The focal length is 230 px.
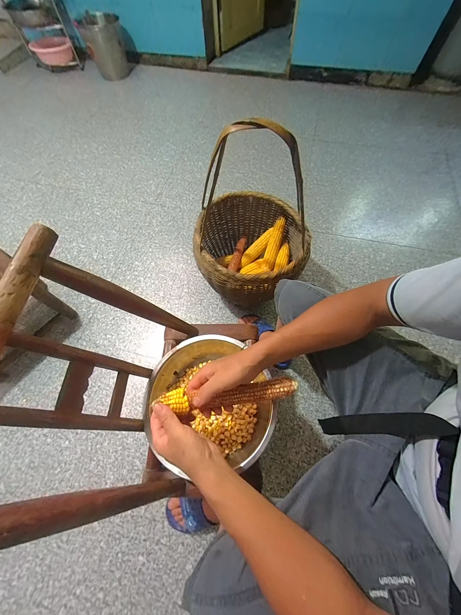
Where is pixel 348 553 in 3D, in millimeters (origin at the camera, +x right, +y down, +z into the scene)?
(163, 338, 314)

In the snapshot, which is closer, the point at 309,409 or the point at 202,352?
the point at 202,352

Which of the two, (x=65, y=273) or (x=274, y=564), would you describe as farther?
(x=65, y=273)

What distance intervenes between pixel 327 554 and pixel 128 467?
687 mm

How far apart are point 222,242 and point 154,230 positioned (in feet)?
1.31

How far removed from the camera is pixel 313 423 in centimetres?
78.5

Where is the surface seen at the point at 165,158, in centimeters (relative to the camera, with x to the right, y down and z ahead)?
(-39.1, -88.8, 136.3)

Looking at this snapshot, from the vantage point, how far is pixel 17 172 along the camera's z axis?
1.28 metres

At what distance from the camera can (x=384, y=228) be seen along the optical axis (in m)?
1.16

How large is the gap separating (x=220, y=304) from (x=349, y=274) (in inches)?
23.50

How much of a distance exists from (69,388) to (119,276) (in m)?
0.79

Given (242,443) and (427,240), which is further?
(427,240)

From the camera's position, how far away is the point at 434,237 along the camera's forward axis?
111.1 centimetres

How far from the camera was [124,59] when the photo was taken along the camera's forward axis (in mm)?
1579

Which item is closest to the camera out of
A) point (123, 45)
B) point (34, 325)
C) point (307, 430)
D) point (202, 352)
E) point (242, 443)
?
point (242, 443)

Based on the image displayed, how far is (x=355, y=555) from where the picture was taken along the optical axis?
31.1cm

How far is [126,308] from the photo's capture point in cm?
43.0

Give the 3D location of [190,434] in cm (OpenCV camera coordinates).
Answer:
(-6.0, 19.2, 34.4)

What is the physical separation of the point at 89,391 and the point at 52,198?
3.525 ft

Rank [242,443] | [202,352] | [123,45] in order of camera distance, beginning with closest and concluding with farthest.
[242,443], [202,352], [123,45]

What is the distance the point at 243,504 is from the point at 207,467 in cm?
6.4

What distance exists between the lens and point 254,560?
0.27 m

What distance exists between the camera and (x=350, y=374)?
43.0 centimetres
